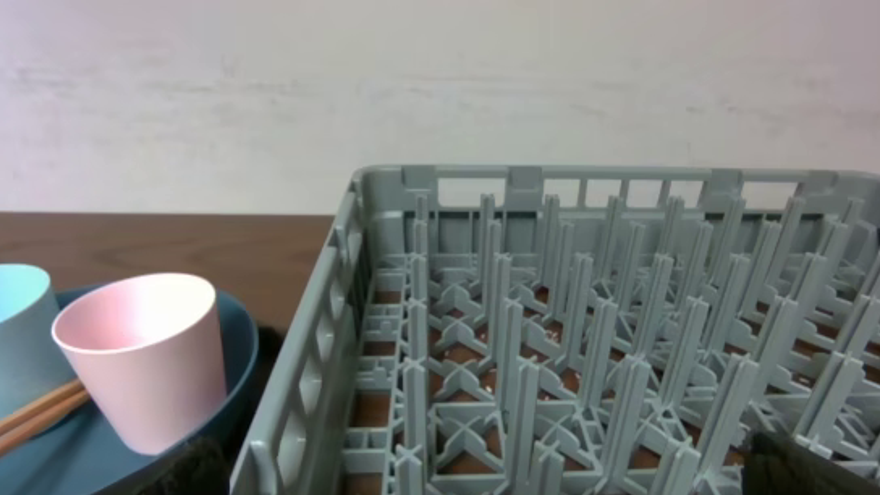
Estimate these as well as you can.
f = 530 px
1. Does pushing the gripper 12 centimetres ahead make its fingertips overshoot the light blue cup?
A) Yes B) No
B) No
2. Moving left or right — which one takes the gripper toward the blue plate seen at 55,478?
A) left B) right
A) left
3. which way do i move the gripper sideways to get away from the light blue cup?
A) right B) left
A) right
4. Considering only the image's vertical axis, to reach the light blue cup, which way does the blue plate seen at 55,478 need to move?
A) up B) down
A) up
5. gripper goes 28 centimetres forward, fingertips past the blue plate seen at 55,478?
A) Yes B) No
A) Yes
